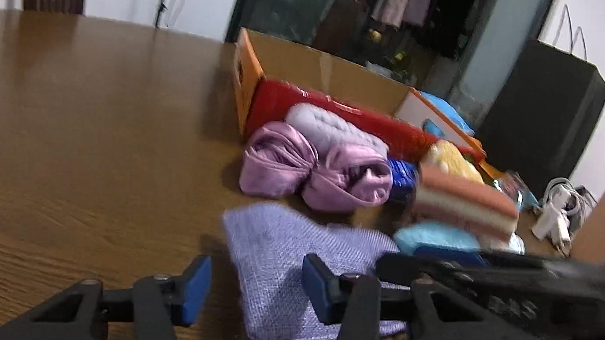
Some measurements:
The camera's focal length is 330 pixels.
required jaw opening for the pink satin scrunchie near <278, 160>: 5.2 centimeters
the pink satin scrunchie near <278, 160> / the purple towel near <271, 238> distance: 10.0 centimeters
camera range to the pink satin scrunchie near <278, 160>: 26.3 centimeters
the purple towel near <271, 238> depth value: 17.5 centimeters
